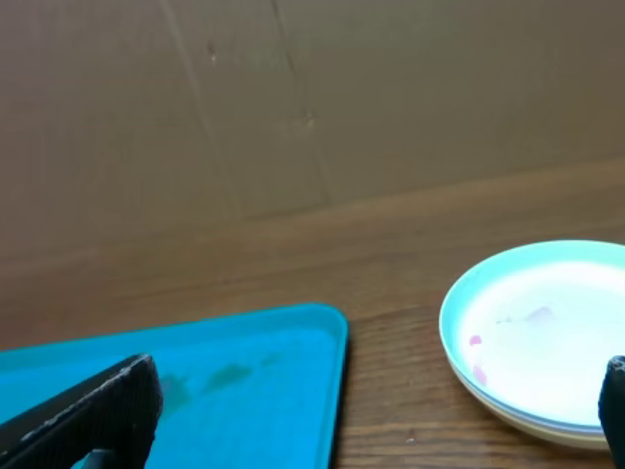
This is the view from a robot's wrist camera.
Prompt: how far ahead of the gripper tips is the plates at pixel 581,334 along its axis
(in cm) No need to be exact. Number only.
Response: 19

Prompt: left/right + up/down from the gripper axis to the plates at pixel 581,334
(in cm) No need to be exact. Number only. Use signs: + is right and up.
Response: 14, -14

